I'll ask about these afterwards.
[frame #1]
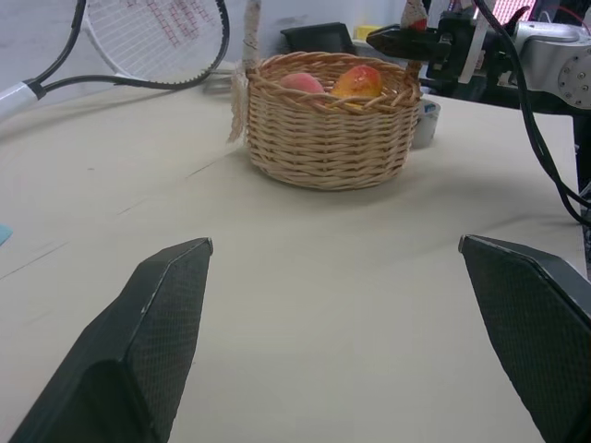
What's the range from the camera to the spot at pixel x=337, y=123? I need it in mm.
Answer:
352 millimetres
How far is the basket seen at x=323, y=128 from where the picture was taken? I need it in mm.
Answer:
355 millimetres
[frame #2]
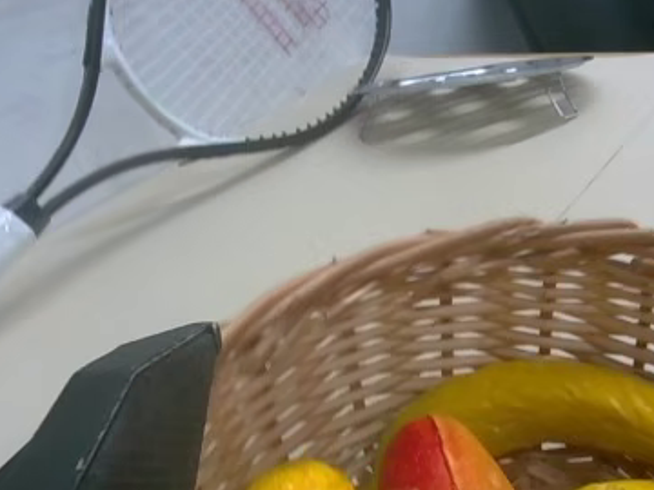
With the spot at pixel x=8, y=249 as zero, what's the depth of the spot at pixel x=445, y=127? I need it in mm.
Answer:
101 millimetres
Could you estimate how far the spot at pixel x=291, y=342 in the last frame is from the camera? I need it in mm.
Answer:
242 millimetres
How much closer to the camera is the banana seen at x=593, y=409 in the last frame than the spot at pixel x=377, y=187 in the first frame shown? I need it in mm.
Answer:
175 millimetres
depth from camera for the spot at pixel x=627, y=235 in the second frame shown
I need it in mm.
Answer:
215 millimetres
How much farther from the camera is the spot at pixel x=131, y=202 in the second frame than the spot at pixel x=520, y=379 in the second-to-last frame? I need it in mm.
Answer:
556 millimetres
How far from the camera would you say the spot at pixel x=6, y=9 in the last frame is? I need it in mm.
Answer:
614 millimetres
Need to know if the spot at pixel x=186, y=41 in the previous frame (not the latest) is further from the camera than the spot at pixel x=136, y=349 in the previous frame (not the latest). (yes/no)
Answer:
yes
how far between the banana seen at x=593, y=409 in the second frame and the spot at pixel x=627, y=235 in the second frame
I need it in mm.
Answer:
62 millimetres
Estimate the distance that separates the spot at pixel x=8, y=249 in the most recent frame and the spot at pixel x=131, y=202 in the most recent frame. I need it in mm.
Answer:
131 millimetres
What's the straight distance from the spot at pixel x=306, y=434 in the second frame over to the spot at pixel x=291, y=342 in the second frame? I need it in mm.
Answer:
36 millimetres
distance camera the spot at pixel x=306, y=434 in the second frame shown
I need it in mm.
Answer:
252 millimetres
